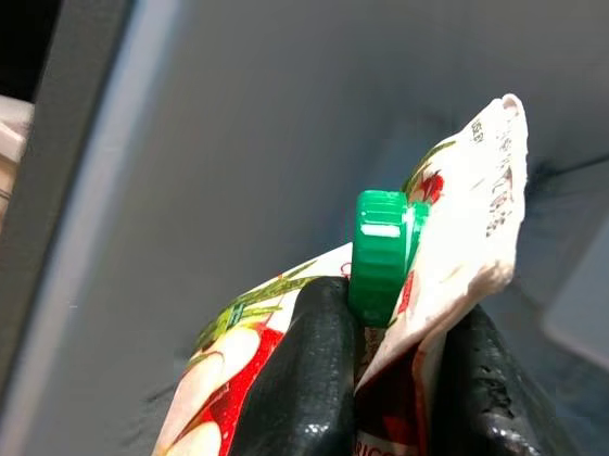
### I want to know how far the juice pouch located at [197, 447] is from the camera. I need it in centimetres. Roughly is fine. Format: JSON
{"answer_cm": 9}

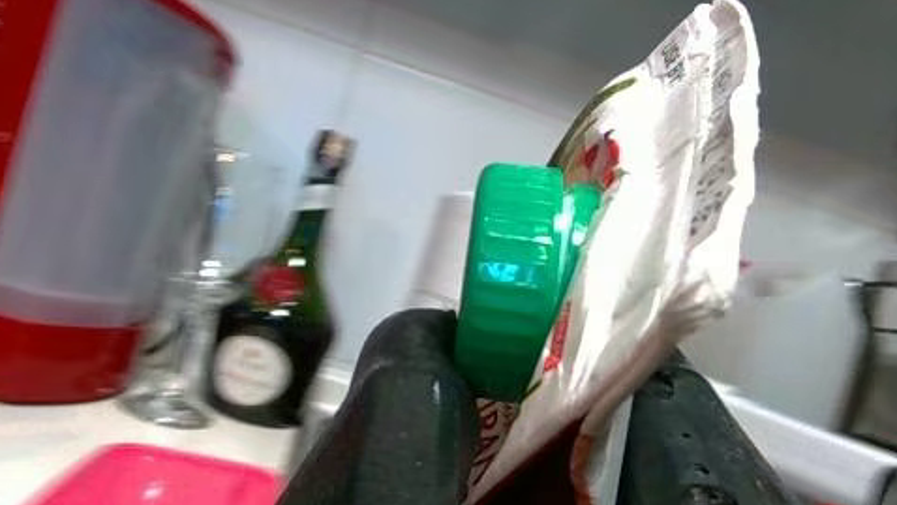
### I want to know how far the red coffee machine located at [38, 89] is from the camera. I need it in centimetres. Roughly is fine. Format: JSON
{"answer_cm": 44}

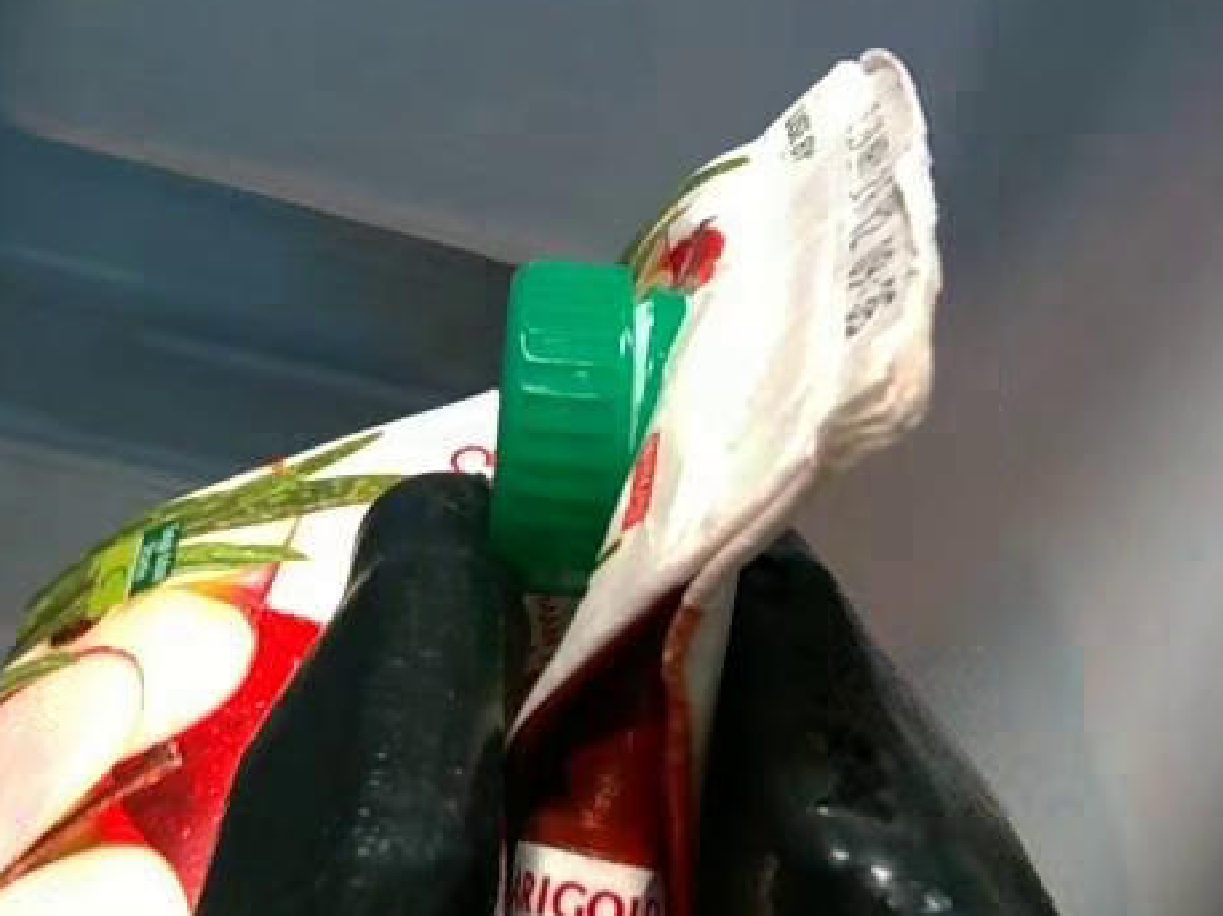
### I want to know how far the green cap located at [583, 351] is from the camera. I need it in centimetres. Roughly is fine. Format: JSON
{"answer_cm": 8}

